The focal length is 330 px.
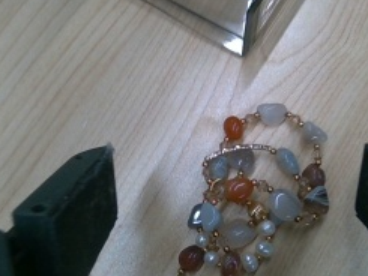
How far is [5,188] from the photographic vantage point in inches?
5.25

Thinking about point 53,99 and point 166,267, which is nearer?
point 166,267

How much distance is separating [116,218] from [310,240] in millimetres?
67

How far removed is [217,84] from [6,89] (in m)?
0.091

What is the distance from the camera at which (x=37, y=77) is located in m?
0.144

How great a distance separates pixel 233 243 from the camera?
113mm

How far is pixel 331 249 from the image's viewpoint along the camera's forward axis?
11.0 centimetres

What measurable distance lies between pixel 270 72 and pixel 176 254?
0.079m

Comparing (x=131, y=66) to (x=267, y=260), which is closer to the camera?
(x=267, y=260)

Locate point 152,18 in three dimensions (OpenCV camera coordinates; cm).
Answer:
(-1.3, -5.2, 14.3)

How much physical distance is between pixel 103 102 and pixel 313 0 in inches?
3.84

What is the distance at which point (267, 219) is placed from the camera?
0.371 ft

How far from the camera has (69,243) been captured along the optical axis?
2.68 inches

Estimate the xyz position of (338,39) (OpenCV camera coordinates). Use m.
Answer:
(0.063, -0.040, 0.129)

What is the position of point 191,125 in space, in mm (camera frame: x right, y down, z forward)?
(3, -5, 129)

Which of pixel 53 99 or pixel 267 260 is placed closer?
pixel 267 260

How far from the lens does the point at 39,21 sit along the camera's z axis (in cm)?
15.1

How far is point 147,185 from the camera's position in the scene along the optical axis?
0.411 ft

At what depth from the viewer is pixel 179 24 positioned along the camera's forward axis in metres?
0.141

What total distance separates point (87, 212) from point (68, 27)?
0.335 feet
